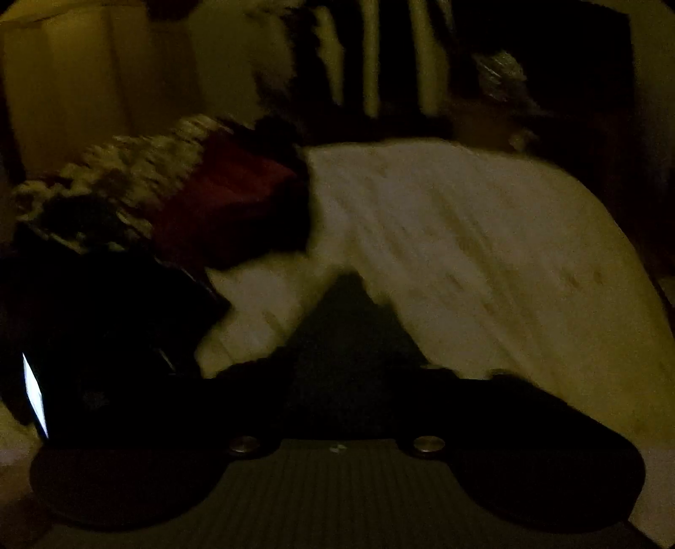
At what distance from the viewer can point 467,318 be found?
34.4 centimetres

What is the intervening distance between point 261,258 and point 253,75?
6.723ft

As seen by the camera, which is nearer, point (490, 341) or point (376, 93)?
point (490, 341)

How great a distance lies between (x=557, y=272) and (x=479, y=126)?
1467 mm

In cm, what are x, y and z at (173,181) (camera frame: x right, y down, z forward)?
(-34.2, -19.7, 54.6)

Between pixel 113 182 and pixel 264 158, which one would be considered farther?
pixel 264 158

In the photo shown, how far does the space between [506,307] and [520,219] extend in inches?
9.58

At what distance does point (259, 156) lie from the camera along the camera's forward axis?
59.5 centimetres

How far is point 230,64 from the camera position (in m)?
1.901

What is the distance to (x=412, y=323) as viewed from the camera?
0.355 m

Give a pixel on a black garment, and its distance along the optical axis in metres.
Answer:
[105, 312], 0.331 metres

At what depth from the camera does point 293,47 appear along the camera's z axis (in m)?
1.650

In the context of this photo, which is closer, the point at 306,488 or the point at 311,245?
the point at 306,488

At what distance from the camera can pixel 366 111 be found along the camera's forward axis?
69.98 inches

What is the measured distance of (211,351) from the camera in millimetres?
379

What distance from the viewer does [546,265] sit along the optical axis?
0.387 meters

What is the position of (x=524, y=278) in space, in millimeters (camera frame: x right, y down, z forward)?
(245, -2, 377)

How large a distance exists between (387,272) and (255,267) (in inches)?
9.06
